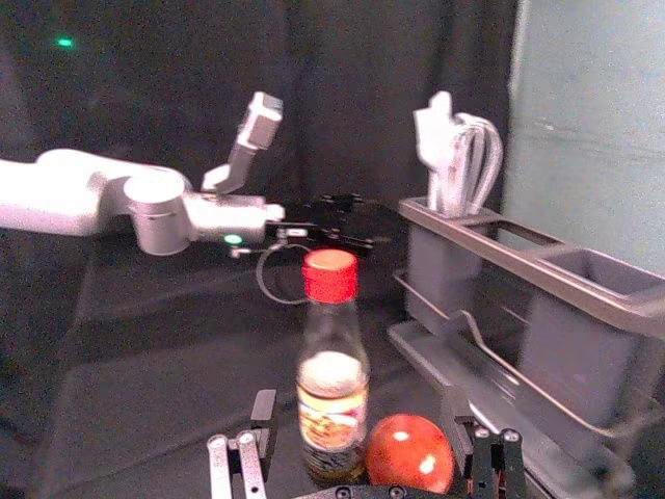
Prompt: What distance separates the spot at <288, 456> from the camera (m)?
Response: The spot at <288, 456> sits about 0.319 meters away.

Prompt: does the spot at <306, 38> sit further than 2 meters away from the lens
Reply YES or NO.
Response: NO

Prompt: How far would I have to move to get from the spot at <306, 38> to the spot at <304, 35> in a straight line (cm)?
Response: 0.6 centimeters or so.

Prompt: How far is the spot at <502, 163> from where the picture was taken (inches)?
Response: 37.4 inches from the camera.

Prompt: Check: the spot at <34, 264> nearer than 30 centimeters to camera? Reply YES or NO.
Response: NO

